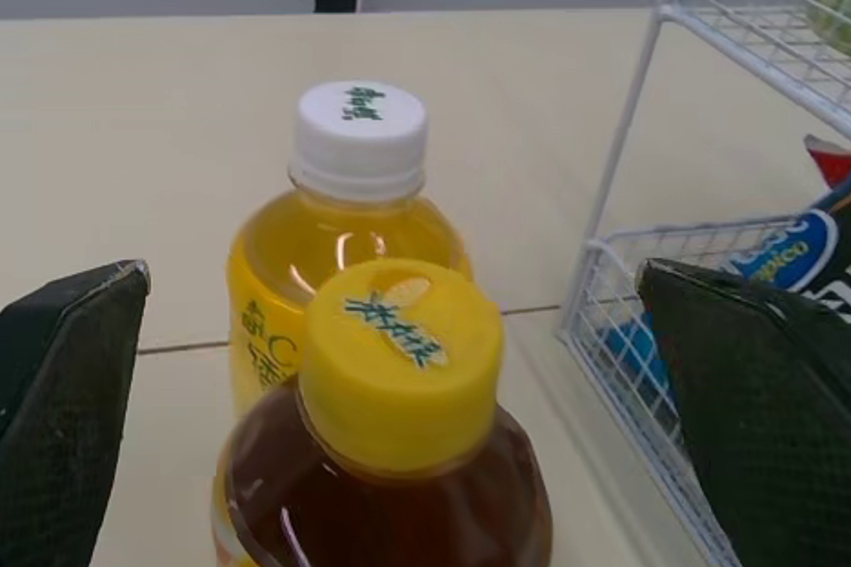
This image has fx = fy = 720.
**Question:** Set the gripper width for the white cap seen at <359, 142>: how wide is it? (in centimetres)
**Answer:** About 2.9cm.

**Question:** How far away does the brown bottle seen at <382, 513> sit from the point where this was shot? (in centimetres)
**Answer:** About 10.0cm.

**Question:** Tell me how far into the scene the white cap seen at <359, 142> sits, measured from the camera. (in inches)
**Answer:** About 5.9in.

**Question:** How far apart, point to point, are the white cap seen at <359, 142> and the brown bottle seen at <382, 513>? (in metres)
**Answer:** About 0.076m.

